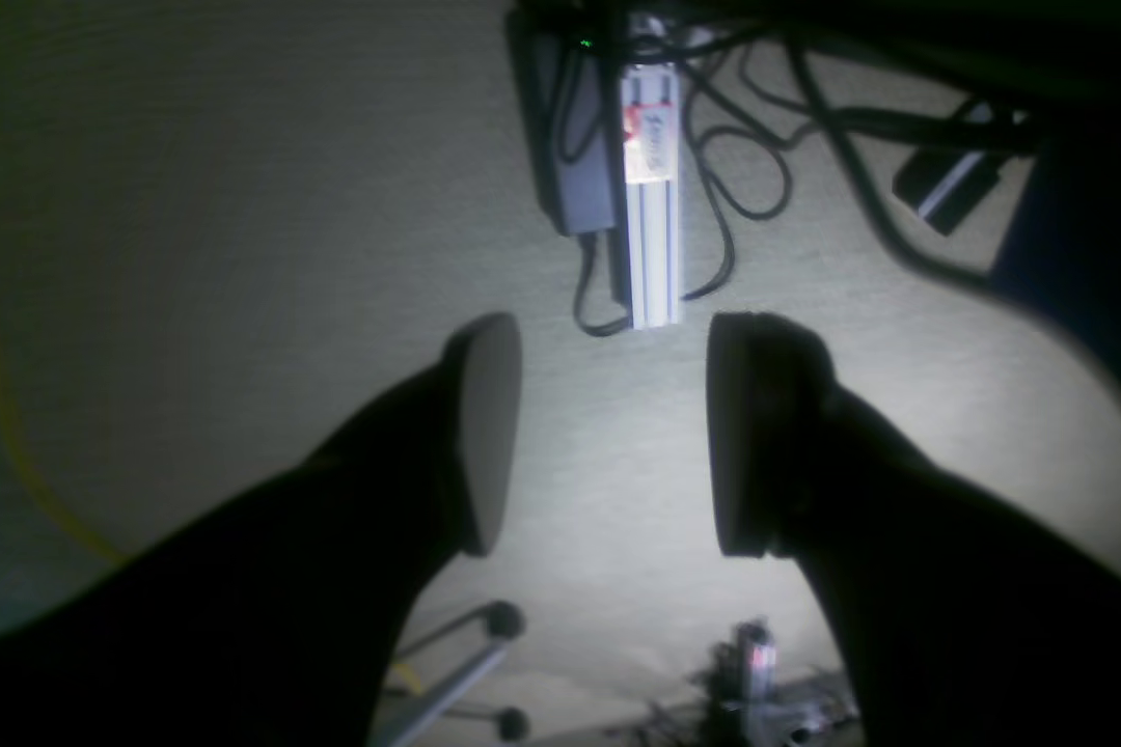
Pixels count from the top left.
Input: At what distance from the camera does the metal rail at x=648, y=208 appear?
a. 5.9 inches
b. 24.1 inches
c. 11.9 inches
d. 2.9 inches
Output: b
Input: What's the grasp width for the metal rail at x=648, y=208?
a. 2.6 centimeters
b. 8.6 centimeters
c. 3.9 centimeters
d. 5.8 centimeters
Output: d
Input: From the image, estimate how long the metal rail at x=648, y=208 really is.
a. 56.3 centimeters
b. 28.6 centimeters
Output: b
